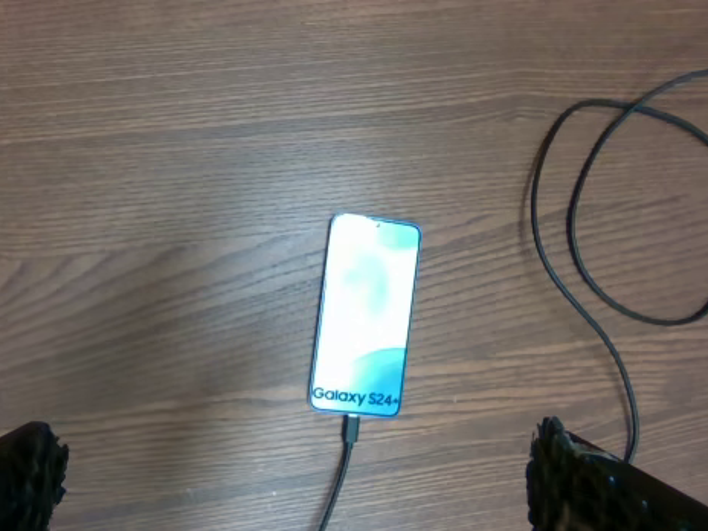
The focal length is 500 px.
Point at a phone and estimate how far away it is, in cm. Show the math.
Position in the image: (373, 244)
Opposite edges: (353, 412), (376, 218)
Size in the image = sqrt((376 - 353)^2 + (412 - 218)^2) = 195 px
Actual size ≈ 15.7 cm
Depth = focal length * actual size / size in the image = 500 * 15.7 / 195 = 40.3 cm
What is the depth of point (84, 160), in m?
0.380
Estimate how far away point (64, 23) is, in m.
0.380
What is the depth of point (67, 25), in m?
0.381
